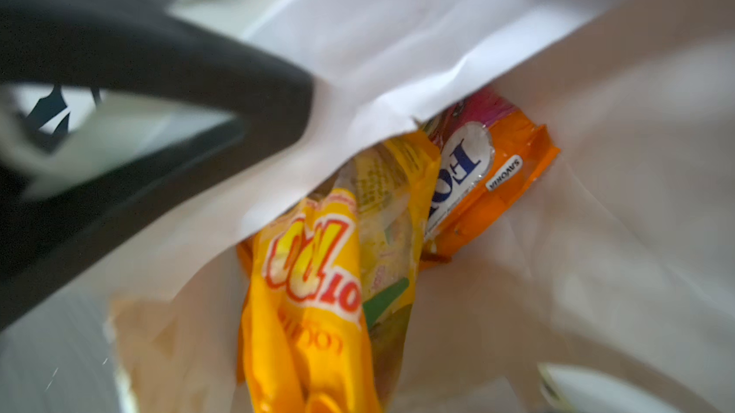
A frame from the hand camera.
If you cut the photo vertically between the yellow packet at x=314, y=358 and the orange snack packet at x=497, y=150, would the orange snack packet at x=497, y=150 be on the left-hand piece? no
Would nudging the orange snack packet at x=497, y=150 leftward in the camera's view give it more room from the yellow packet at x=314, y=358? no
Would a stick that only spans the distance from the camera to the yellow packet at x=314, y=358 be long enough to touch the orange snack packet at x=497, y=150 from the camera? no
